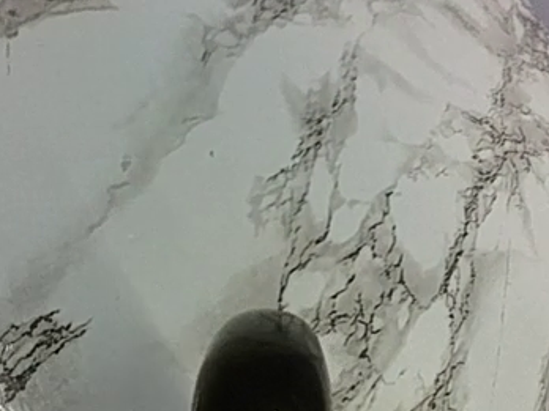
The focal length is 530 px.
dist the surface at (336, 235) to the surface at (451, 178) - 98 millimetres
dist the surface at (14, 350) to the surface at (447, 203) - 212 millimetres
dist the surface at (43, 57) to the surface at (177, 282) - 88 millimetres
deeper of the surface at (177, 282) and the surface at (447, 203) - The surface at (447, 203)
